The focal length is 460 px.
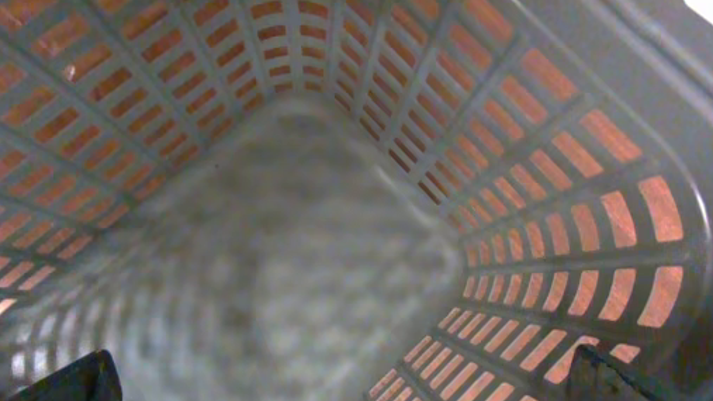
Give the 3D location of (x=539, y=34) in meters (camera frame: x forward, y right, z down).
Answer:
(0.177, 0.070, -0.063)

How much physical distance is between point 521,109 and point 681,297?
0.101m

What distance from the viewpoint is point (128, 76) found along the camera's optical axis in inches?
10.28

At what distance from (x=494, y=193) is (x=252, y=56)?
0.646ft

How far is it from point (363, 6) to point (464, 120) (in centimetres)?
8.9

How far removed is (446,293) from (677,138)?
0.243 m

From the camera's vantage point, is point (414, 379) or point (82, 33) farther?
point (414, 379)

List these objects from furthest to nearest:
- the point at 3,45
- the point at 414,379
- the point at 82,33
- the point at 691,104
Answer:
the point at 414,379, the point at 82,33, the point at 3,45, the point at 691,104

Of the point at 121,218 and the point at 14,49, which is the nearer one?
the point at 14,49

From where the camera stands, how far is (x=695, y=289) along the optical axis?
15.8 centimetres

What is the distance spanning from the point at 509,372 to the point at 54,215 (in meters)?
0.301

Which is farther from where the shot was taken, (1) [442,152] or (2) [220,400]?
(2) [220,400]

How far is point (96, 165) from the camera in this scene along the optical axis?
0.969 feet

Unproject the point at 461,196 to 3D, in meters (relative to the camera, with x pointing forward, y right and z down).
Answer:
(0.333, 0.076, -0.003)

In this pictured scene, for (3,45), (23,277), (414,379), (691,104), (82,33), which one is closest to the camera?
(691,104)

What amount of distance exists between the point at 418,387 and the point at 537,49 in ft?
0.691

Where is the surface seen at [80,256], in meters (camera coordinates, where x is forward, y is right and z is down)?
(0.357, -0.220, 0.045)

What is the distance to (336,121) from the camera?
0.405 meters

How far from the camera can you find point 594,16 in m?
0.154

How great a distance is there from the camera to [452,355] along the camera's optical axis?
0.292 meters

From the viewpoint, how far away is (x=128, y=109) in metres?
0.280

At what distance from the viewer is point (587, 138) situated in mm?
193

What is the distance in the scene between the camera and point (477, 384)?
237 millimetres
